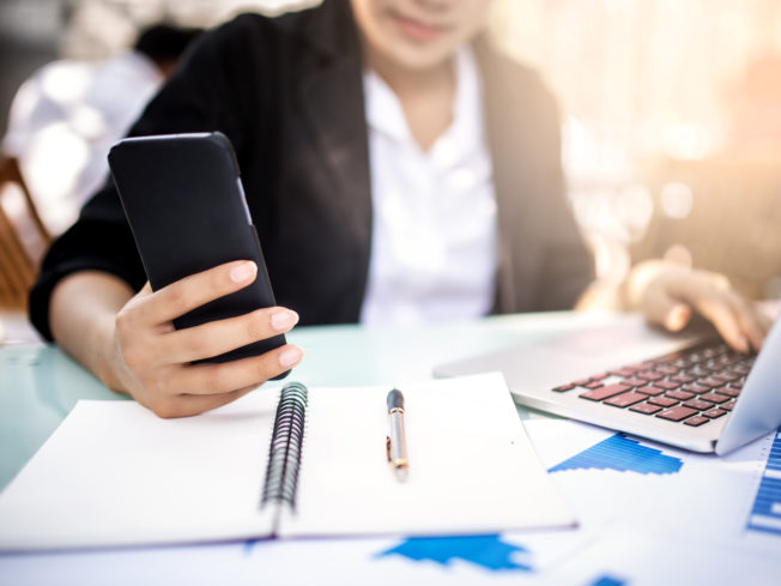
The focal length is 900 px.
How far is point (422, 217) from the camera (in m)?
1.141
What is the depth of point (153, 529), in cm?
47.3
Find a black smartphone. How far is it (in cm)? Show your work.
Location: (191, 221)
Endpoints: (147, 137), (277, 376)
Apparent size = sqrt((277 - 147)^2 + (376 - 137)^2) = 272 px
Physical size: about 17.1 cm
Distance = focal length * physical size / apparent size = 900 * 17.1 / 272 = 56.6 cm
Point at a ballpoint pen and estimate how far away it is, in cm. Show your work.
Location: (397, 434)
Endpoints: (394, 390), (400, 479)
Apparent size = sqrt((400 - 394)^2 + (479 - 390)^2) = 89 px
Physical size: about 5.5 cm
Distance = focal length * physical size / apparent size = 900 * 5.5 / 89 = 55.6 cm
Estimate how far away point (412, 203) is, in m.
1.144
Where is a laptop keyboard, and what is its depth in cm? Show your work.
Location: (672, 385)
Endpoints: (552, 390), (744, 378)
Apparent size = sqrt((744 - 552)^2 + (390 - 378)^2) = 192 px
Physical size: about 14.3 cm
Distance = focal length * physical size / apparent size = 900 * 14.3 / 192 = 67.0 cm
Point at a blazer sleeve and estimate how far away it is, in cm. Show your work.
Location: (168, 112)
Endpoints: (34, 325), (256, 18)
Apparent size = sqrt((256 - 34)^2 + (325 - 18)^2) = 379 px
Physical size: about 39.6 cm
Distance = focal length * physical size / apparent size = 900 * 39.6 / 379 = 94.0 cm
